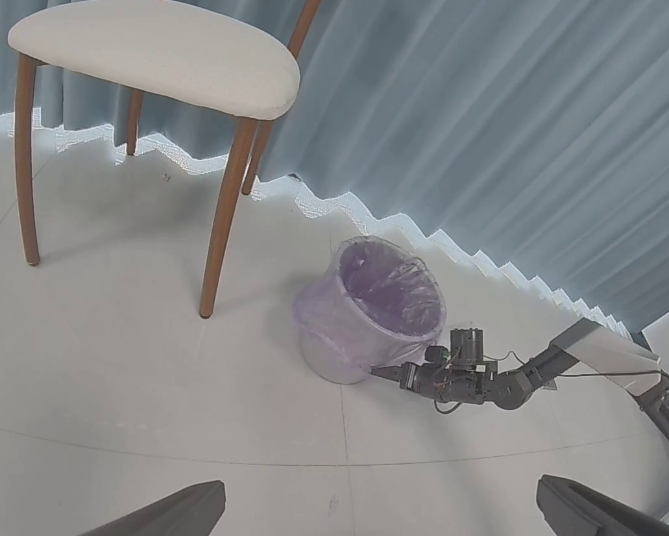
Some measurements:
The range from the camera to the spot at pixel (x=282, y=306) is 79 centimeters.
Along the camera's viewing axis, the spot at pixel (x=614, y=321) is 161 centimeters out.
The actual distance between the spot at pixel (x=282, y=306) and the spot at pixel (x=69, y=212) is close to 55 centimeters.
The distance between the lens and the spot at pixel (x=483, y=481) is 65 centimeters.
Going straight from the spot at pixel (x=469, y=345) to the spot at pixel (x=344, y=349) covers 22 centimeters.
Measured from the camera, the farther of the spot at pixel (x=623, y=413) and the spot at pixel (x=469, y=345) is the spot at pixel (x=623, y=413).
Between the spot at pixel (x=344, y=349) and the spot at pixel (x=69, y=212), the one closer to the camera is the spot at pixel (x=344, y=349).
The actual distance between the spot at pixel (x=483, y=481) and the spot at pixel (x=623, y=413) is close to 107 centimeters.
